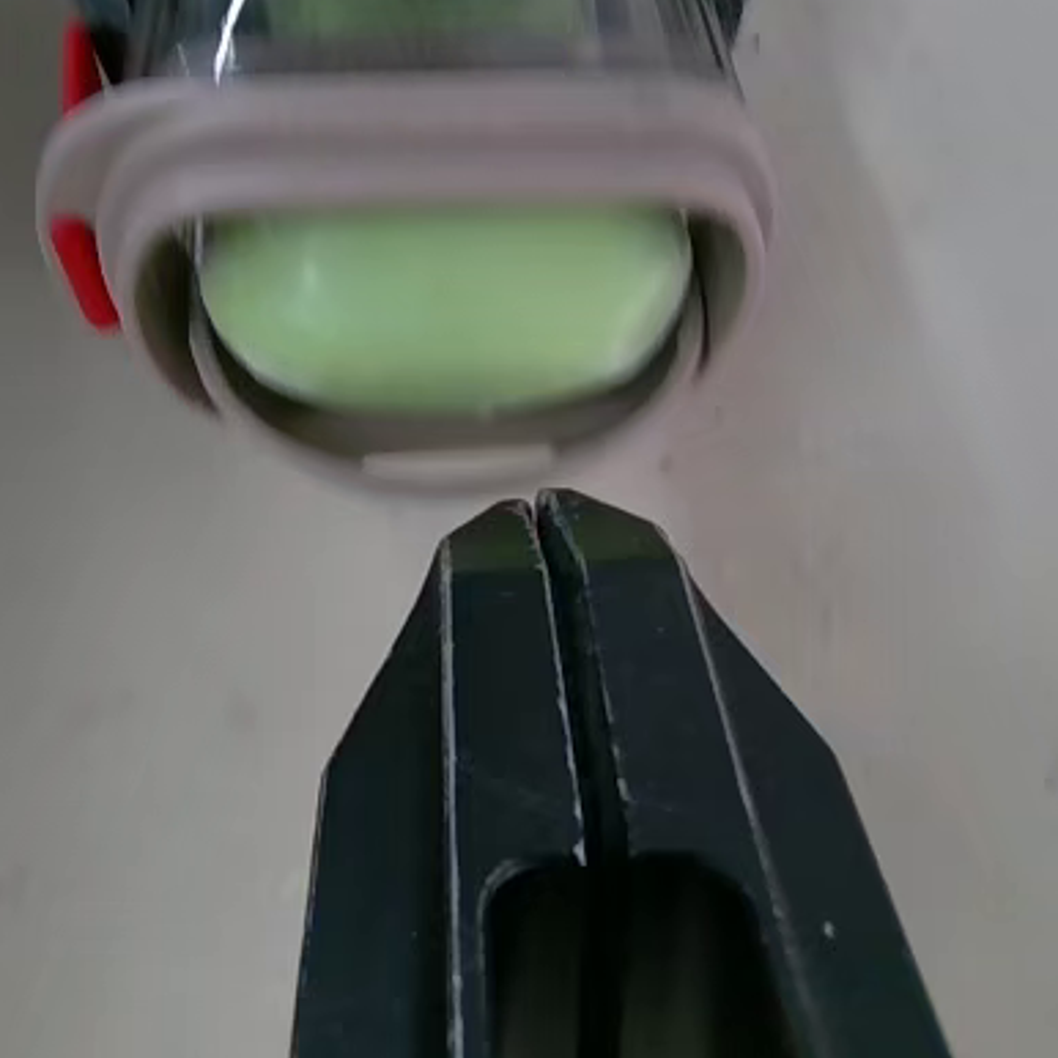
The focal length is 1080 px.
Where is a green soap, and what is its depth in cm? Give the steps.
Position in the image: (420, 313)
Endpoints: (210, 317), (678, 307)
Size in the image = sqrt((678 - 210)^2 + (317 - 307)^2) = 468 px
Physical size: about 4.2 cm
Depth = focal length * physical size / size in the image = 1080 * 4.2 / 468 = 9.7 cm
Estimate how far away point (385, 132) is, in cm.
9.0
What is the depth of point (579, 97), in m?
0.092
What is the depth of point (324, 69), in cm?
9.6
